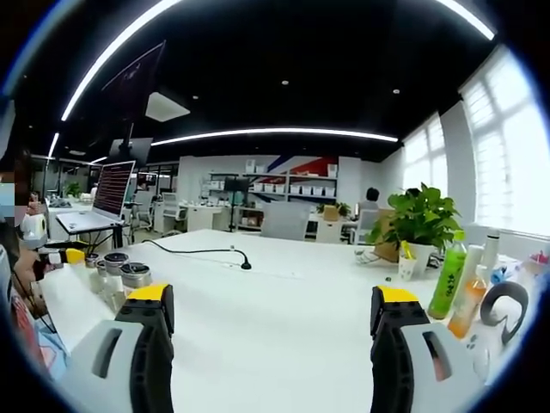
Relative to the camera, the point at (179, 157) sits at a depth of 213 inches.
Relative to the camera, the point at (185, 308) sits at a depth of 12 inches.
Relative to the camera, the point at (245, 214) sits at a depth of 215 inches.
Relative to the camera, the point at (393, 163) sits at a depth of 155 inches.
